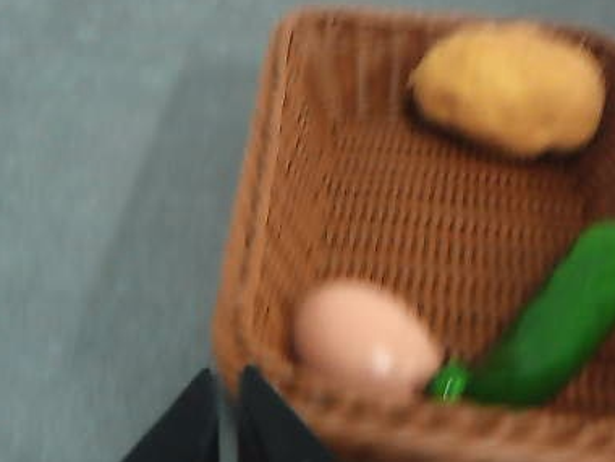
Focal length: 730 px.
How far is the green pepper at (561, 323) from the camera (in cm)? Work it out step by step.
Actual size ≈ 2.8 cm
Endpoints: (534, 295), (591, 355)
Size in the image = √((591 - 534)² + (355 - 295)²) = 83 px
Distance from the camera = focal length · actual size / size in the image = 730 · 2.8 / 83 = 24.6 cm
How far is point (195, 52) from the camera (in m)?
0.506
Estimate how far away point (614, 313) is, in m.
0.271
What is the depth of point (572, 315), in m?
0.265
